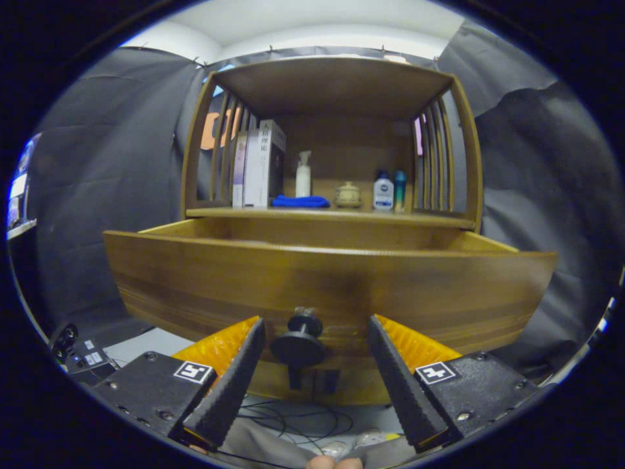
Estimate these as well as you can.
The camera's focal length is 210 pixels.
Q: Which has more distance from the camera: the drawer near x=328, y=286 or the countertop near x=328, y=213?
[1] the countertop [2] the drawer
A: 1
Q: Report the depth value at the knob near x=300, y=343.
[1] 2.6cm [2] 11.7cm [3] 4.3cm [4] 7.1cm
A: 2
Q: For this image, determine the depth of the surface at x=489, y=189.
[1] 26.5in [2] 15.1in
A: 1
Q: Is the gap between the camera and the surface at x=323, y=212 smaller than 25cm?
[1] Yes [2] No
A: 2
